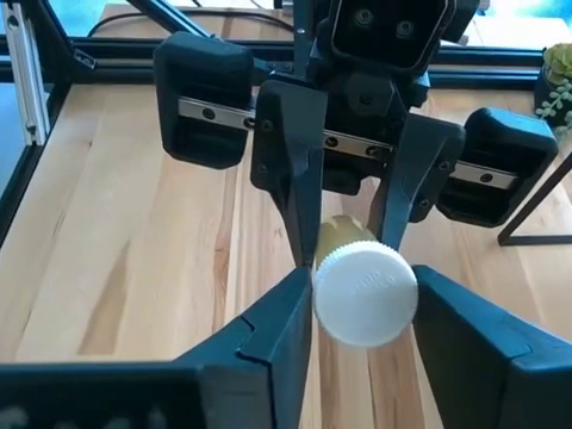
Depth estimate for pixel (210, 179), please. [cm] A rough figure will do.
46 centimeters
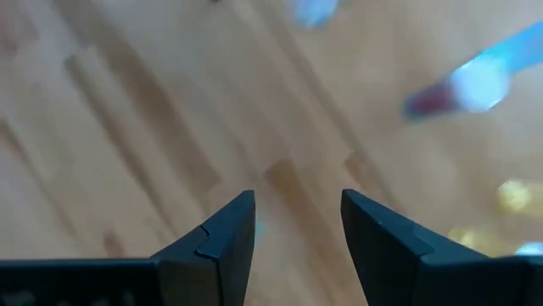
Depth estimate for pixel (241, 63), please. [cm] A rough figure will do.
34 centimeters
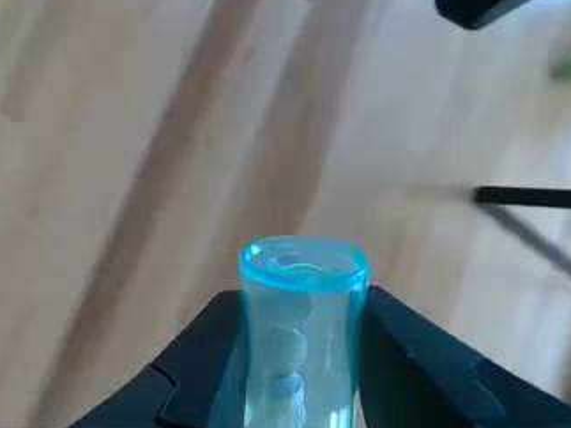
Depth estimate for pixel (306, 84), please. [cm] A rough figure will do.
27 centimeters
